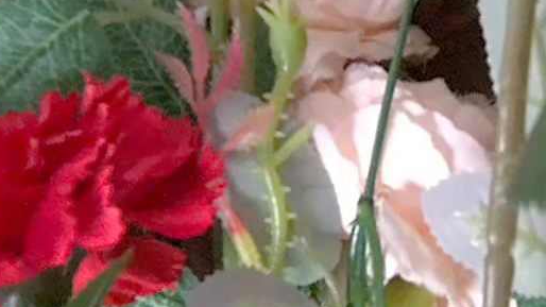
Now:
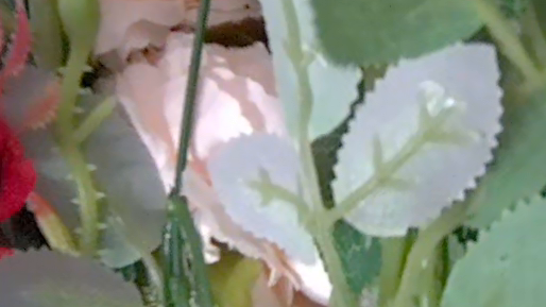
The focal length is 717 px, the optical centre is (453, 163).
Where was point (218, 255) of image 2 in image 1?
[389, 279]
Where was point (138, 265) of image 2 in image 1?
[319, 284]
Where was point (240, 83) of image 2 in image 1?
[429, 117]
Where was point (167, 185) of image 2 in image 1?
[346, 209]
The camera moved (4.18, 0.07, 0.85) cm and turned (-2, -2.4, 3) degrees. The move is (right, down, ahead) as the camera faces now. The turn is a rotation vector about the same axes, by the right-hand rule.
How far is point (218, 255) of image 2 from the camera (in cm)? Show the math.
Match in image 1: (389, 279)
Lens distortion: small, but non-square pixels can throw off triangulation
Depth: about 14.0 cm
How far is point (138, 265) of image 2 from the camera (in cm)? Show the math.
Match in image 1: (319, 284)
Lens distortion: small, but non-square pixels can throw off triangulation
Depth: about 14.3 cm
